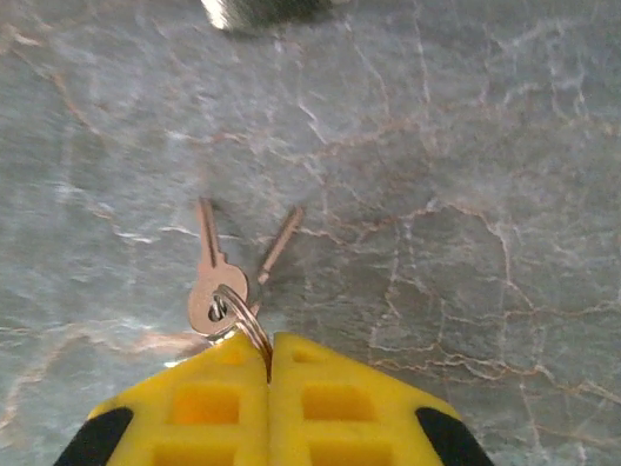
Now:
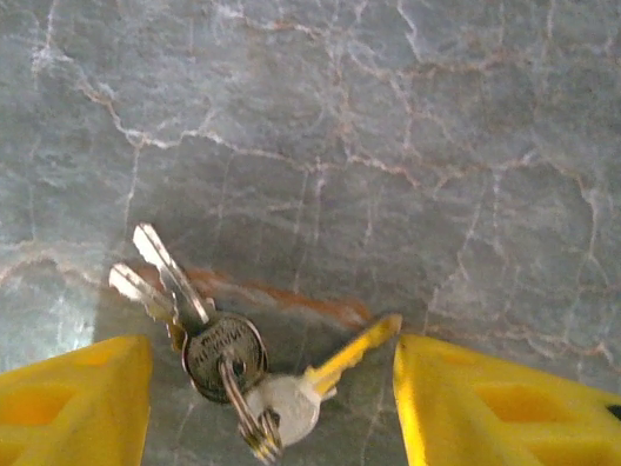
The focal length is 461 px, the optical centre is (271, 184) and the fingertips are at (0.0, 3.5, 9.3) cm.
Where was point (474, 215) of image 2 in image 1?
[394, 261]
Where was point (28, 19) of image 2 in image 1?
[52, 167]
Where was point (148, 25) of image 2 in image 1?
[126, 156]
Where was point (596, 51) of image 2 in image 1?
[473, 103]
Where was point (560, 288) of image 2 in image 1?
[486, 315]
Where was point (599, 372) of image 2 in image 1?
[542, 390]
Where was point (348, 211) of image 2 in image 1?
[289, 272]
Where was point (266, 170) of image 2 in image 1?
[222, 248]
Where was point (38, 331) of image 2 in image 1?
[85, 389]
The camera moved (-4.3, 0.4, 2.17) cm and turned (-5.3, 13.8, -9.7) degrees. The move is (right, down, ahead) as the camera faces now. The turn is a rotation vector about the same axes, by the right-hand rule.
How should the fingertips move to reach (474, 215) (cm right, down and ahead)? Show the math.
Same point in image 1: (394, 261)
Lens distortion: small
Without the rotation = (394, 261) rotated by (5.3, -13.8, 9.7) degrees = (269, 226)
Shift in x = 269 − 474 = -205 px
Pixels from centre = 269 − 271 = -2 px
Depth = (focal length × move right − pixels from centre × move ahead) ÷ shift = (461 × (-4.3) − (-2) × 2.17) ÷ (-205) = (-1982.3 − (-4.34)) ÷ (-205) = -1977.96 ÷ (-205) = 9.6 cm
Right of the camera = (x − centre x) × depth ÷ focal length = (474 − 271) × 9.6 ÷ 461 = 4.2 cm
Down from the camera = (y − centre y) × depth ÷ focal length = (215 − 184) × 9.6 ÷ 461 = 0.6 cm
Offset = (right, down, depth) − fingertips = (4.2, 0.6, 9.6) − (0.0, 3.5, 9.3) = (4.2, -2.9, 0.3) cm
Between the fingers? no
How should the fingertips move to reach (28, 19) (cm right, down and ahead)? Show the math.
Same point in image 1: (52, 167)
Lens distortion: small
Without the rotation = (52, 167) rotated by (5.3, -13.8, 9.7) degrees = (-97, 64)
Shift in x = -97 − 28 = -125 px
Pixels from centre = -97 − 271 = -368 px
Depth = (focal length × move right − pixels from centre × move ahead) ÷ shift = (461 × (-4.3) − (-368) × 2.17) ÷ (-125) = (-1982.3 − (-798.56)) ÷ (-125) = -1183.74 ÷ (-125) = 9.5 cm
Right of the camera = (x − centre x) × depth ÷ focal length = (28 − 271) × 9.5 ÷ 461 = -5.0 cm
Down from the camera = (y − centre y) × depth ÷ focal length = (19 − 184) × 9.5 ÷ 461 = -3.4 cm
Offset = (right, down, depth) − fingertips = (-5.0, -3.4, 9.5) − (0.0, 3.5, 9.3) = (-5.0, -6.9, 0.2) cm
Between the fingers? no
